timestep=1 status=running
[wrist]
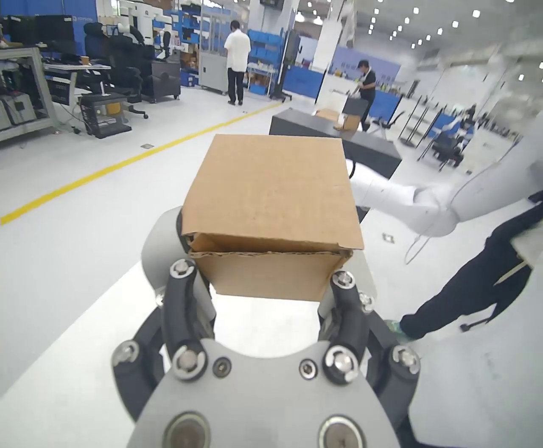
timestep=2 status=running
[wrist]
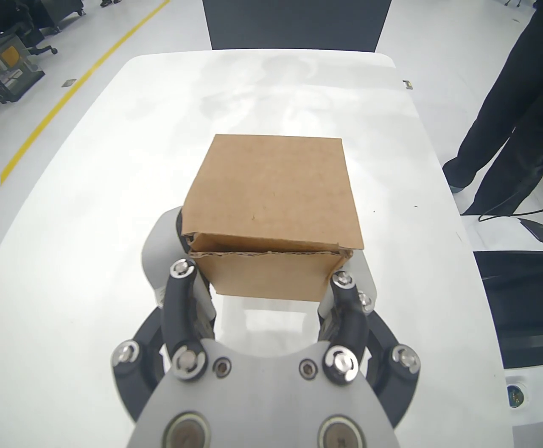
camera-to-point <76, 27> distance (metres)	2.5
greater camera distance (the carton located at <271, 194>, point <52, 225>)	point <52, 225>
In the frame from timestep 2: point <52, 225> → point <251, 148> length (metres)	0.3
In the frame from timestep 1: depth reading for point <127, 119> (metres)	2.8
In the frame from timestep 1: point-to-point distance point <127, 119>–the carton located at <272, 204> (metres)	3.7
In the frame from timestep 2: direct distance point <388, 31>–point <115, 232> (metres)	3.2
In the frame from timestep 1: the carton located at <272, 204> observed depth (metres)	0.1
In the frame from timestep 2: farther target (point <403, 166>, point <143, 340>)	point <403, 166>
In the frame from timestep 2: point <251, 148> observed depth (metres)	0.1
